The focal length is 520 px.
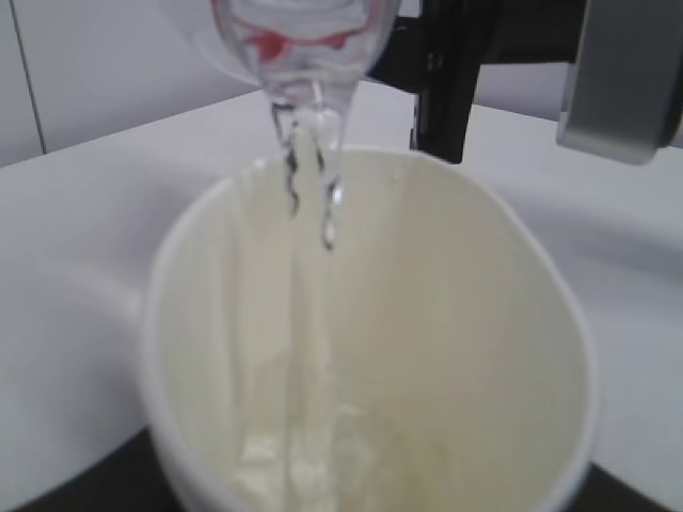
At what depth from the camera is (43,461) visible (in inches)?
6.60

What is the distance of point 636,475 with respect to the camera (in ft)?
0.587

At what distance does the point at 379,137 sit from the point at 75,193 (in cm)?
26.3

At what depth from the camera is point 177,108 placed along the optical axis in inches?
20.01

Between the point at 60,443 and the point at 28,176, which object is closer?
the point at 60,443

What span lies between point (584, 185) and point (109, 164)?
0.361 meters

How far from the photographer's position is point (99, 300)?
0.795 feet

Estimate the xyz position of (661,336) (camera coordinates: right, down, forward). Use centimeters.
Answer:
(15.0, 4.6, 24.9)

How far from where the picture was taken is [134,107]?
467 mm

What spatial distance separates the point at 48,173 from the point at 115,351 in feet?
0.668

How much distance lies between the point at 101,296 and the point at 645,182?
409 mm

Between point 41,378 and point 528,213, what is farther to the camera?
point 528,213

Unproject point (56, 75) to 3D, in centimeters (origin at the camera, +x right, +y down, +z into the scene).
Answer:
(-21.3, -12.2, 39.6)

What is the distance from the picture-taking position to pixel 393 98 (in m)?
0.616

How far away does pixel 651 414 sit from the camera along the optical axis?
0.671 ft

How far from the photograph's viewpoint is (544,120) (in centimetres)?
58.4

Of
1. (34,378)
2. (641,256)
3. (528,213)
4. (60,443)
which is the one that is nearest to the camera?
(60,443)

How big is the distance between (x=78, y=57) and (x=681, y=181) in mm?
494

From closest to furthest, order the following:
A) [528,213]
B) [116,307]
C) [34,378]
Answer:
[34,378] < [116,307] < [528,213]

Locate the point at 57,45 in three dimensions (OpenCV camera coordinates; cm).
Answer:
(-20.9, -14.2, 39.0)

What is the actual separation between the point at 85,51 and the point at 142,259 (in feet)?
0.750

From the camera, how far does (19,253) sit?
0.271m

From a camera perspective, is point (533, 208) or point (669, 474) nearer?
point (669, 474)
